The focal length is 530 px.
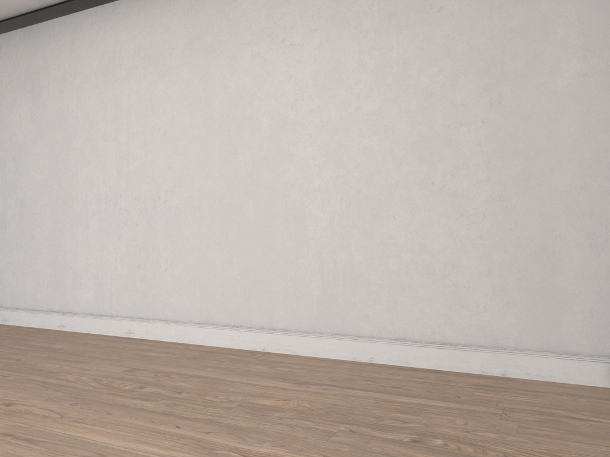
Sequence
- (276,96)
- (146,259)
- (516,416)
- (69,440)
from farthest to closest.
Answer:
1. (146,259)
2. (276,96)
3. (516,416)
4. (69,440)

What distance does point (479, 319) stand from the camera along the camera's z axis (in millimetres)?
2703

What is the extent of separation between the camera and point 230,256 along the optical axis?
134 inches

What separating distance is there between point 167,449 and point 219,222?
187 centimetres

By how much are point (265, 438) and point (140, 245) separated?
2252mm

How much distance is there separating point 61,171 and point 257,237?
6.13ft

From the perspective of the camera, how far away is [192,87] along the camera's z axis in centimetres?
354

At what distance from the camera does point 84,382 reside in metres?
2.59

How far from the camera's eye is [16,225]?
172 inches

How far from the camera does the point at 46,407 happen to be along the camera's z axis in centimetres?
220

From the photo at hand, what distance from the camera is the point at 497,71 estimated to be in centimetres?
267

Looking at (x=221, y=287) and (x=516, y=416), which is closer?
(x=516, y=416)

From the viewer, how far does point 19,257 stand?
4350mm

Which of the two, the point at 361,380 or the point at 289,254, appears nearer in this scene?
the point at 361,380

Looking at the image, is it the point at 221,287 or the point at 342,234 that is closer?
the point at 342,234

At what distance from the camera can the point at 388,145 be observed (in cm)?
293

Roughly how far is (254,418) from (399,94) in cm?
185

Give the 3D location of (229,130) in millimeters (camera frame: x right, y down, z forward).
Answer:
(-486, -662, 3408)

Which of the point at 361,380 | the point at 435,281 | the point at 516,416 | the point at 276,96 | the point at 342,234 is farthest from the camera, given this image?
the point at 276,96

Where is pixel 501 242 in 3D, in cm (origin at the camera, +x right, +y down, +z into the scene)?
(99, 5, 266)

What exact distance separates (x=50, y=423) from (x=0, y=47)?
12.2 ft

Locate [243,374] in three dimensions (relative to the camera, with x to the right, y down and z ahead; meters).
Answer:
(-0.31, 0.73, 2.71)

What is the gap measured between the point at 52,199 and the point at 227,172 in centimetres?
168
